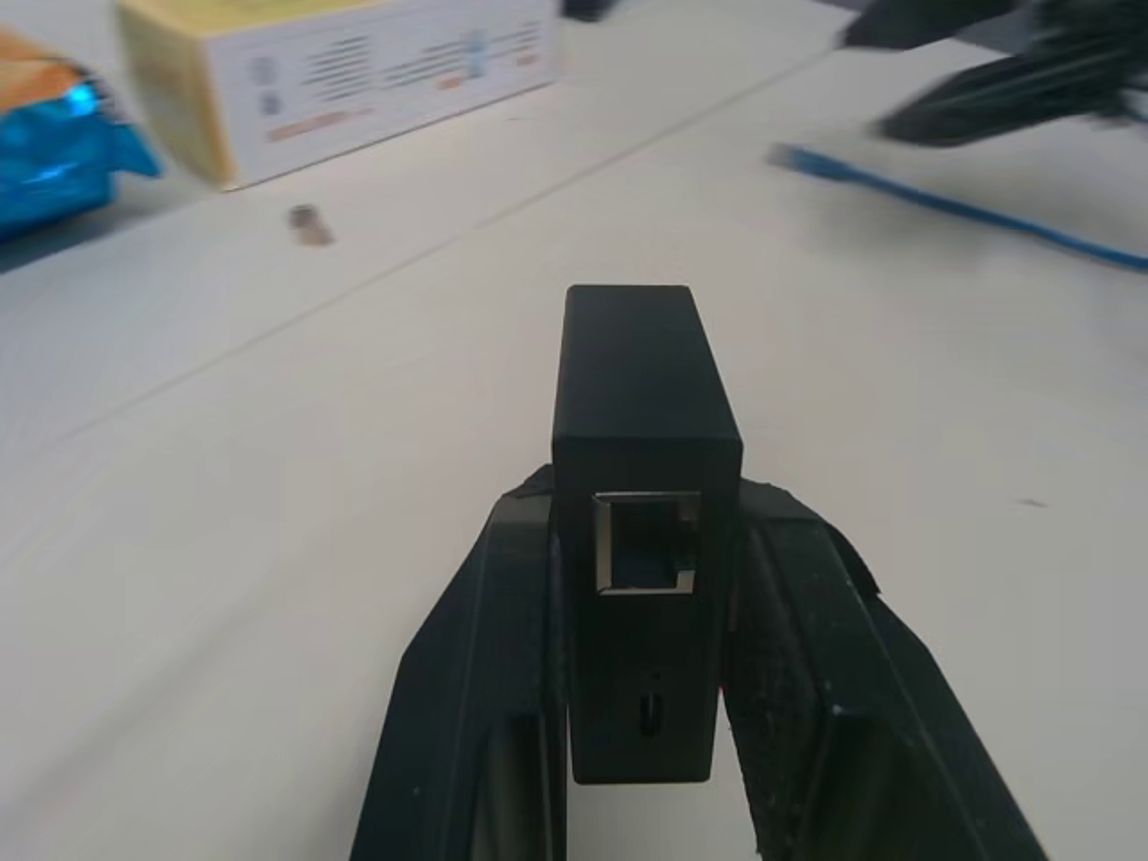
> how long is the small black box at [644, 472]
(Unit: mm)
70
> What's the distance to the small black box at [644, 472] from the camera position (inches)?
2.9
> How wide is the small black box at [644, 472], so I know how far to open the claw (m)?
0.019
